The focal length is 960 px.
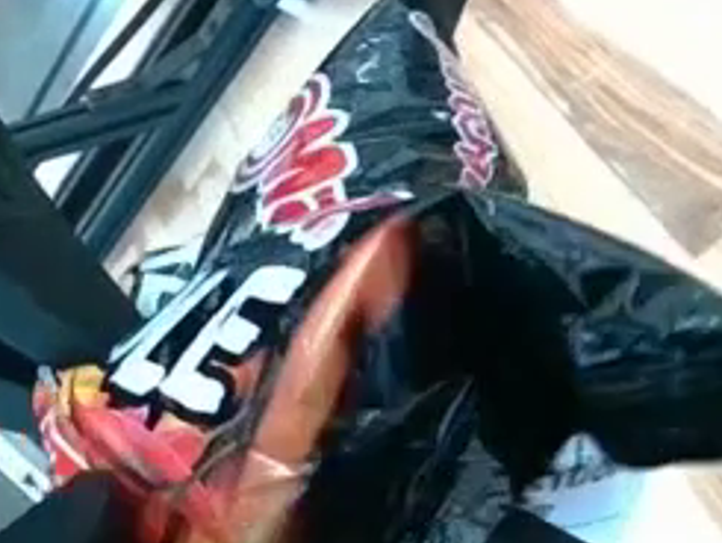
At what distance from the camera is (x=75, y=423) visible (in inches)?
3.84

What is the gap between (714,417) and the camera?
0.289 ft

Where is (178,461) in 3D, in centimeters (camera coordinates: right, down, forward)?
(-1.7, 1.8, 8.8)

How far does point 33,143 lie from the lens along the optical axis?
0.533m

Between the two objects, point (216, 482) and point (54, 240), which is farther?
point (54, 240)

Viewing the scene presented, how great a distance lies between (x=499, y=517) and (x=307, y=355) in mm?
25

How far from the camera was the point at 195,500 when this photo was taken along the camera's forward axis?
0.282 ft

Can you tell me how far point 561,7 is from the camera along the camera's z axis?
40.7 cm

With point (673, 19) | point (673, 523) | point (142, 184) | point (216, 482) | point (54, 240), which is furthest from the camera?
point (142, 184)

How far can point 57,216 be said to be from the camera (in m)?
0.144

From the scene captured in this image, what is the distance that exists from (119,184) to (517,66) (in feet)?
0.952

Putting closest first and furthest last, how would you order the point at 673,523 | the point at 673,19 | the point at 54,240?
the point at 54,240
the point at 673,523
the point at 673,19

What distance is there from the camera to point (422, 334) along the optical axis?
9.0cm

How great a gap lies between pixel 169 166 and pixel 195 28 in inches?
3.33

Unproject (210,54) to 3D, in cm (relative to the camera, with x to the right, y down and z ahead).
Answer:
(-8.9, -12.5, 55.9)

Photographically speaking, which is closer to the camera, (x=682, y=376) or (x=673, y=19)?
(x=682, y=376)

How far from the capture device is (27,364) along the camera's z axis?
5.59 inches

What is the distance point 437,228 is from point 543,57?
331mm

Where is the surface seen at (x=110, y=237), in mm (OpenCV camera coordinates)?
(-165, -23, 616)

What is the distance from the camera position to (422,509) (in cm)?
8.8

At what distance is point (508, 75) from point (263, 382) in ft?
1.142

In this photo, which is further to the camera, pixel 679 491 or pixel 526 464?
pixel 679 491
